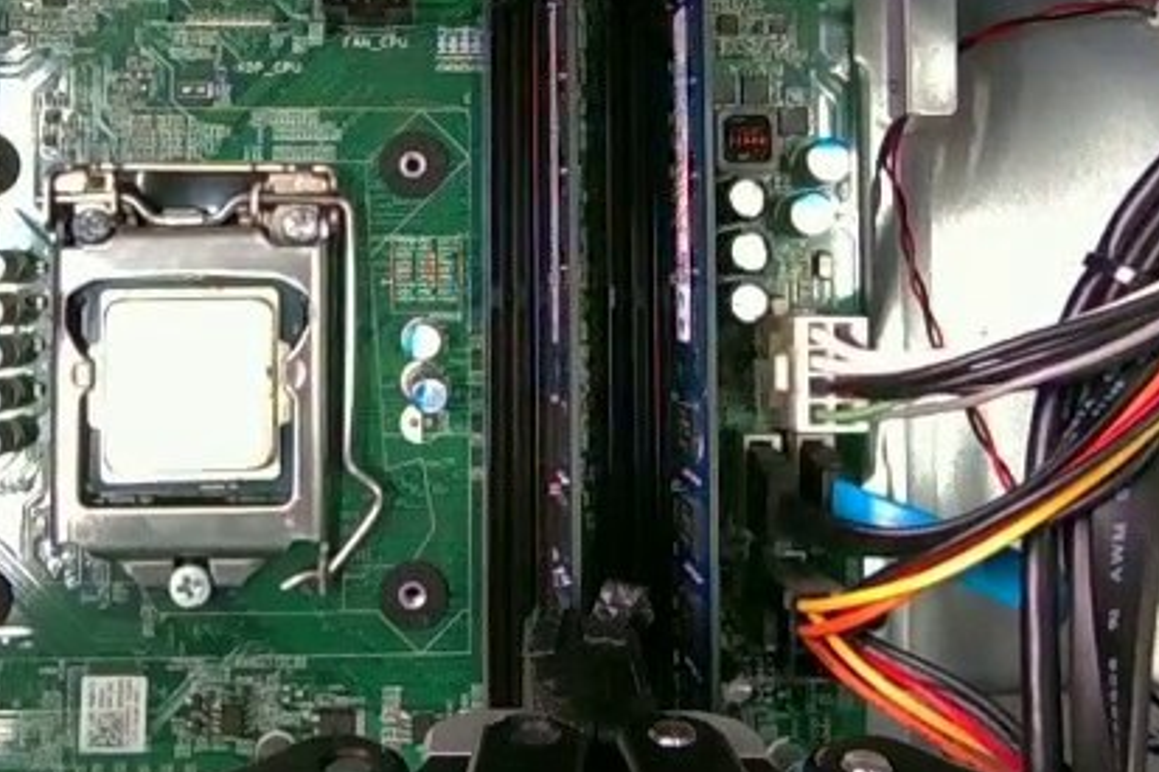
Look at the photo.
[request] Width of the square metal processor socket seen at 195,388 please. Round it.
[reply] Probably around 0.03 m.
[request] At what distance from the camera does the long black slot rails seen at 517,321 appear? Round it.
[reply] The depth is 0.19 m.
